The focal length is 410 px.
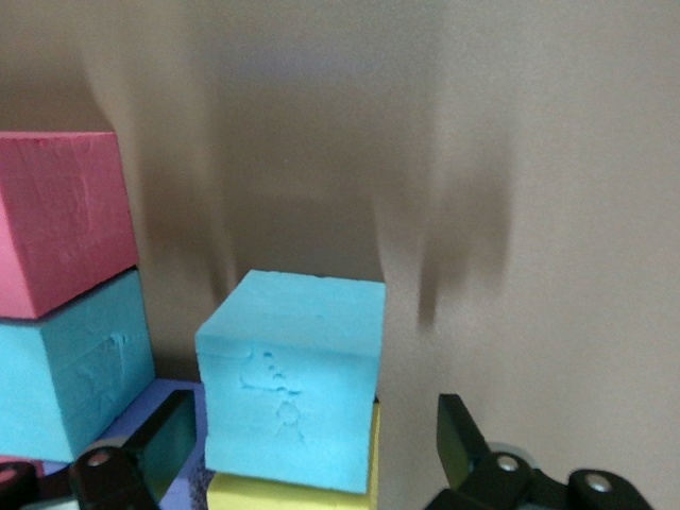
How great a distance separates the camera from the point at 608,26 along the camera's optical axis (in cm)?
14.1

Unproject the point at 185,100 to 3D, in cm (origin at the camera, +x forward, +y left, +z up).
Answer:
(16.7, 6.4, 6.5)

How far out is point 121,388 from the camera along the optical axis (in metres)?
0.19

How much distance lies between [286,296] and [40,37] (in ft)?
0.47

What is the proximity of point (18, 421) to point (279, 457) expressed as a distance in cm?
10.3

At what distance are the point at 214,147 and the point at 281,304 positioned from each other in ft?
0.24

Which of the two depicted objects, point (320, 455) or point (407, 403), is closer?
point (320, 455)

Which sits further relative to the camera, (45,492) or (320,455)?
(320,455)

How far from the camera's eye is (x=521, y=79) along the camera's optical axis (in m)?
0.15

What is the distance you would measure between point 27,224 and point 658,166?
0.22m

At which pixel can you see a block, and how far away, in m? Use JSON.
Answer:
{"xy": [292, 388], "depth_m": 0.133}

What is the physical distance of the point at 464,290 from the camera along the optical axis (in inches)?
7.03

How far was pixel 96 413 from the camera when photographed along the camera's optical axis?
172 mm

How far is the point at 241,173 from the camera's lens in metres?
0.17

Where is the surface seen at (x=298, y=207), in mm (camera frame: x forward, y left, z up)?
(175, 19, 22)

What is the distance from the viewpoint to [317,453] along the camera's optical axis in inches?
5.56

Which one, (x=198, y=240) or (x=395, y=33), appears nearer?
(x=395, y=33)

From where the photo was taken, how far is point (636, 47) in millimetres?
142
